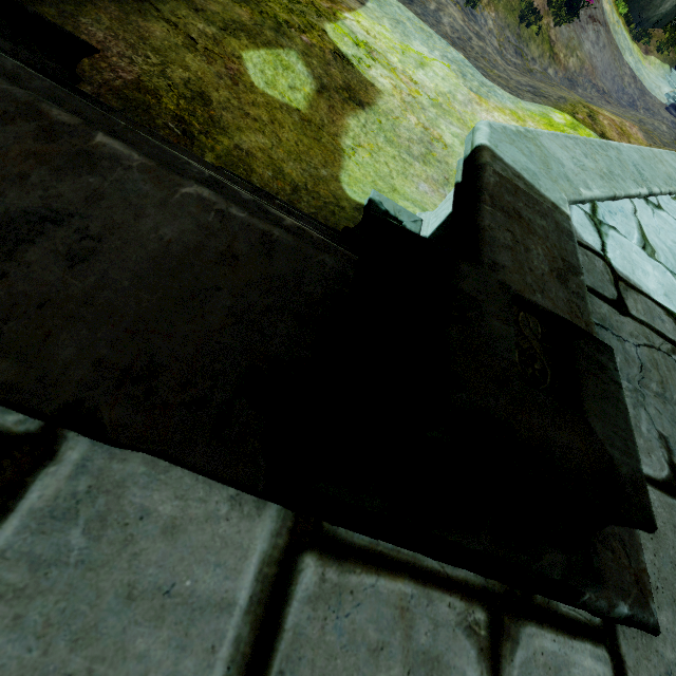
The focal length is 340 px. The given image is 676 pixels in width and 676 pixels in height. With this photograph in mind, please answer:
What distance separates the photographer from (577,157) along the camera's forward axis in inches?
105

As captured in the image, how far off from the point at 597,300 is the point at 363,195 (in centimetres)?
185

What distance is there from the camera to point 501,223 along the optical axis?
1651 millimetres

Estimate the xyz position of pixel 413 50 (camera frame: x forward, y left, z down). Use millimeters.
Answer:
(5637, -1259, -4800)

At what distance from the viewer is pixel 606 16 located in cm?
1422

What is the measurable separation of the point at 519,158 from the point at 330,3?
4.74 meters

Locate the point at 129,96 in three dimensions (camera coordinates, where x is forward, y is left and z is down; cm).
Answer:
(195, 120, -139)

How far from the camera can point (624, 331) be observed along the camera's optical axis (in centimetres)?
178

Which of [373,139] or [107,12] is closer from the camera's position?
[107,12]

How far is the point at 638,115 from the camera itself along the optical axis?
12.0 meters

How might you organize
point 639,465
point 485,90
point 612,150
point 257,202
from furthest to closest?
point 485,90, point 612,150, point 257,202, point 639,465

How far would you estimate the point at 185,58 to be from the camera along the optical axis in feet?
7.65

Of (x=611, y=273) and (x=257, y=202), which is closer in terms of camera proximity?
(x=257, y=202)

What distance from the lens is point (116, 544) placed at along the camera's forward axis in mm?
595

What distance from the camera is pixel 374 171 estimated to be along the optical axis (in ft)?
10.3

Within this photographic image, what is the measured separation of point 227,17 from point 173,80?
1.22m

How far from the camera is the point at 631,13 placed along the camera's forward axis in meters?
17.1

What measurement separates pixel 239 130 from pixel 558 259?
2.21 meters

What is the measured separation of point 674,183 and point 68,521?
5.67m

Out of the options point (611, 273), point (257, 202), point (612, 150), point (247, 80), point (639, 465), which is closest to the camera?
point (639, 465)

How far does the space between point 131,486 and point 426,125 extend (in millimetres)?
4878

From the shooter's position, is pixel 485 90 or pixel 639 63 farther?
pixel 639 63

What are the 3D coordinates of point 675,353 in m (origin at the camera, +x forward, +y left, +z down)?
(1.90, -1.90, 0.09)
